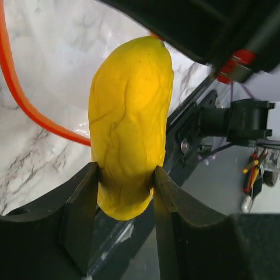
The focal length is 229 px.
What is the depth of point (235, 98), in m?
0.666
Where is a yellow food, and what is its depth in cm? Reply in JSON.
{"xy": [129, 105], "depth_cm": 11.5}
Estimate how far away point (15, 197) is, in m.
0.235
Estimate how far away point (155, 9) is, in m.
0.111
